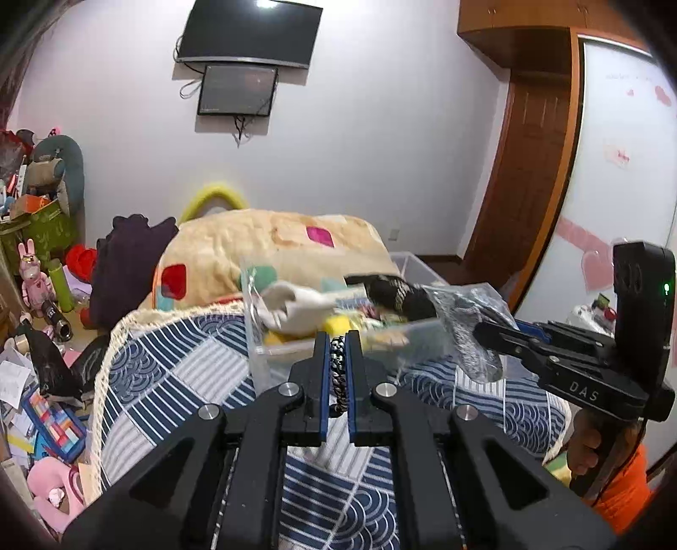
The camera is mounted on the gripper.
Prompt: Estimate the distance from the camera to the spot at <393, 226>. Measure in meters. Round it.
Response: 1.9 m

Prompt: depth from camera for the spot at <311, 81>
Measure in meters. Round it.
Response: 1.2 m

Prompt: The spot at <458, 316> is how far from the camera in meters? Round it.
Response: 0.2 m

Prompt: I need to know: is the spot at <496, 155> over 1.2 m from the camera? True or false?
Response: true

